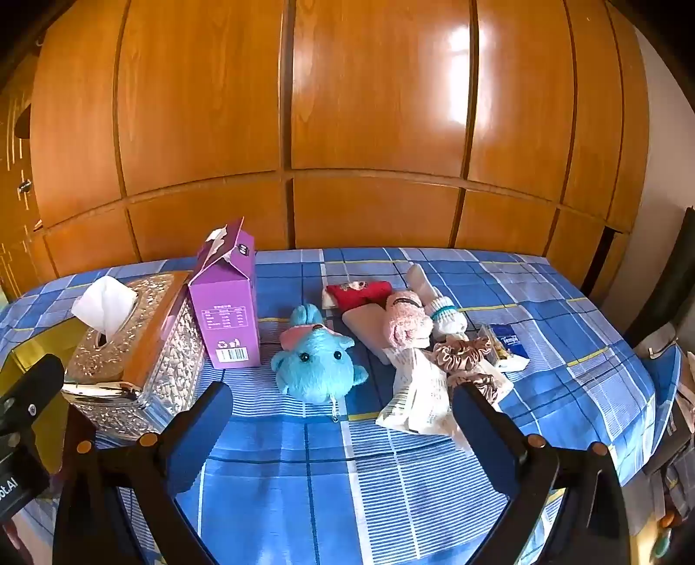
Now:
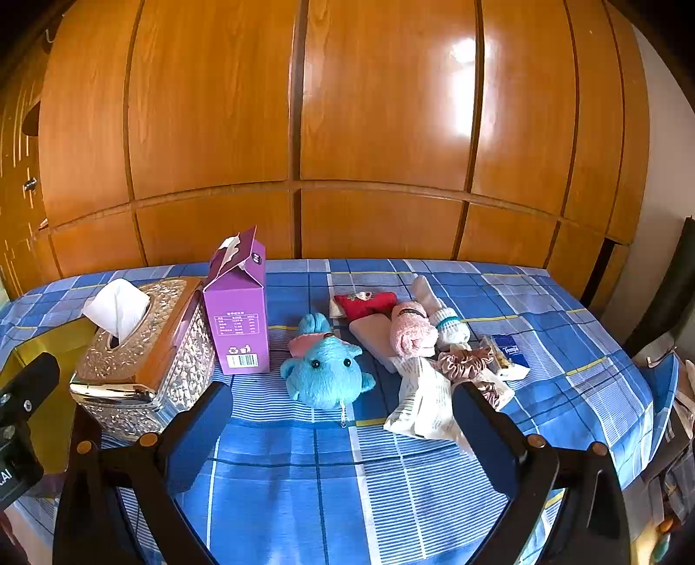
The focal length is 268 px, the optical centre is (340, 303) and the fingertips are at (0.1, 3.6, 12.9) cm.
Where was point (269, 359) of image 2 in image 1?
[260, 352]
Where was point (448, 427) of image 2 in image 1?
[444, 421]
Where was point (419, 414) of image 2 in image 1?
[413, 408]
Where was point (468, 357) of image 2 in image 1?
[465, 348]
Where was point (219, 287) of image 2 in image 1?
[205, 281]
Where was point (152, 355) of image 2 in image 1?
[138, 352]
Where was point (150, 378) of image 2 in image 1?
[136, 375]
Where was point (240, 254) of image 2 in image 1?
[225, 246]
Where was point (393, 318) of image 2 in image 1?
[387, 308]
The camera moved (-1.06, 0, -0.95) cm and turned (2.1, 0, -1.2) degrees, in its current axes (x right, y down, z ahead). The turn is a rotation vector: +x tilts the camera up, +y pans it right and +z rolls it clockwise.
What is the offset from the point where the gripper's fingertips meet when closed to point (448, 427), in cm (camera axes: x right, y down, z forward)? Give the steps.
Same point in image 1: (444, 421)
Lens distortion: too large to triangulate
Estimated depth ≈ 22.8 cm
Right of the camera ≈ 10.6 cm
Down from the camera ≈ 12.2 cm
Offset = (right, down, depth) − fingertips = (10.6, 12.2, 22.8) − (0.1, 3.6, 12.9) = (10.5, 8.6, 9.9) cm
Between the fingers? no
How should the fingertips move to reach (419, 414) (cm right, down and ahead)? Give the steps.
Same point in image 1: (413, 408)
Lens distortion: small
Without the rotation = (413, 408) rotated by (-2.1, 0, 1.2) degrees = (412, 421)
Disparity in x = 412 − 419 = -7 px, too small to triangulate
Estimated depth ≈ 23.1 cm
Right of the camera ≈ 7.5 cm
Down from the camera ≈ 10.5 cm
Offset = (right, down, depth) − fingertips = (7.5, 10.5, 23.1) − (0.1, 3.6, 12.9) = (7.4, 6.9, 10.2) cm
Between the fingers? no
